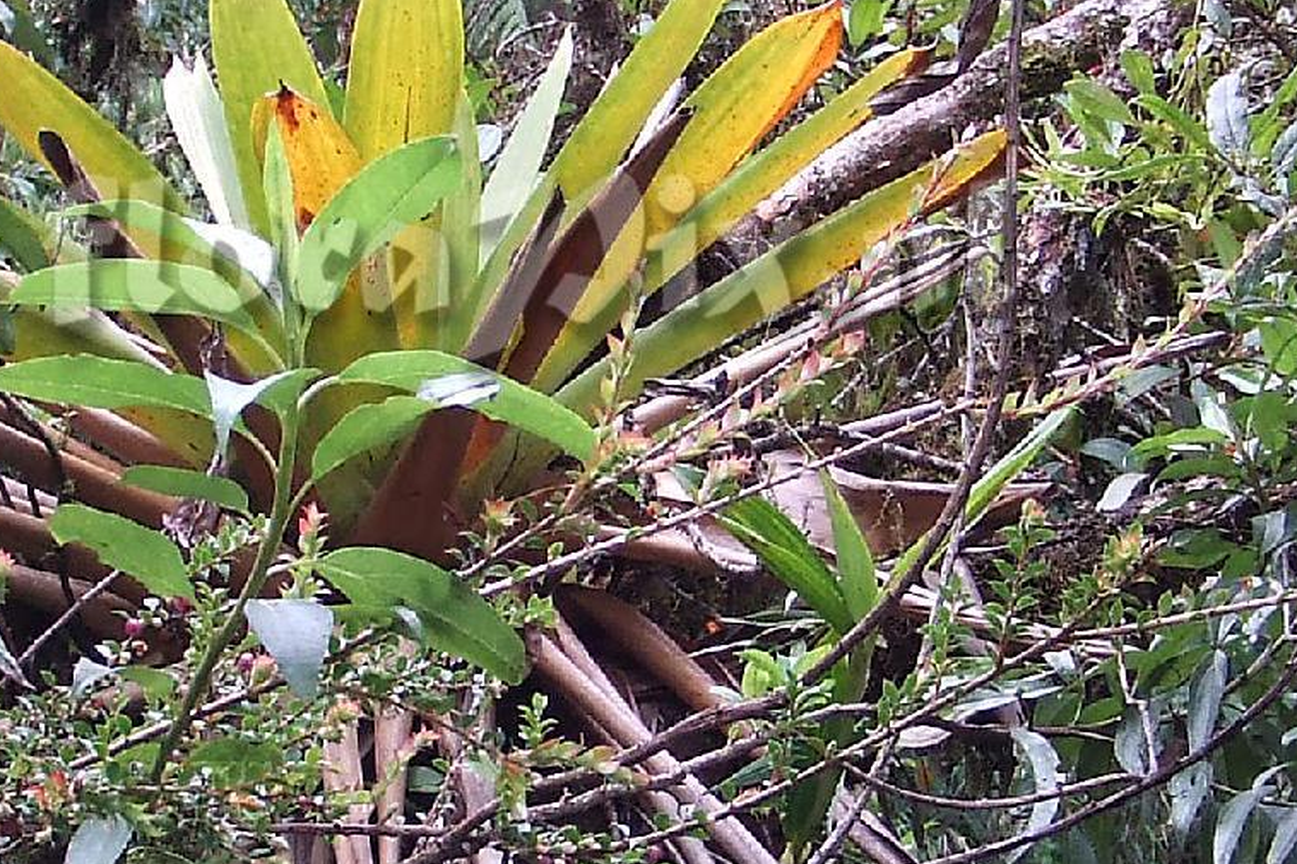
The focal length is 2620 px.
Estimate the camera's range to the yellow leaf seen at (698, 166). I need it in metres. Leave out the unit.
2.33

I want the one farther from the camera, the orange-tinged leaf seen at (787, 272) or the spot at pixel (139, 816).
orange-tinged leaf seen at (787, 272)

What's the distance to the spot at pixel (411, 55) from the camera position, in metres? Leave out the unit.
2.26

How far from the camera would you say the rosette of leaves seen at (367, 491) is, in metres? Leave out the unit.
2.19

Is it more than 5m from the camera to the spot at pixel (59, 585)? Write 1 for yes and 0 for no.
0

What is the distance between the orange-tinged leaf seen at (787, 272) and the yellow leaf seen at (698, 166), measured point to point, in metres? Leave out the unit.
0.13

